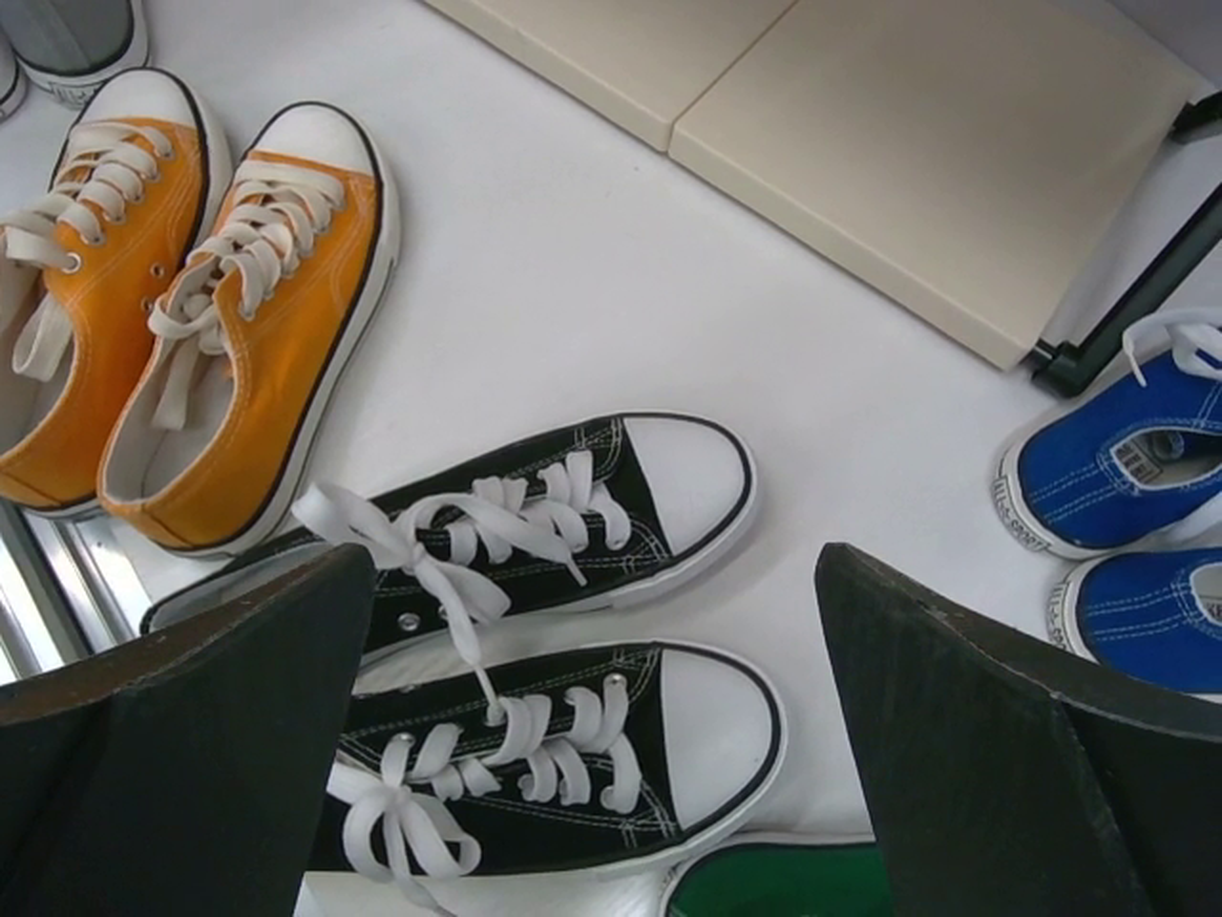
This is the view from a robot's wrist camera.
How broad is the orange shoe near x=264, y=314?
8.0 cm
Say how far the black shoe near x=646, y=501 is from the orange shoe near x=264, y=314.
18.8 cm
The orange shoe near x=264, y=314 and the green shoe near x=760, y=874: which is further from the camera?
The orange shoe
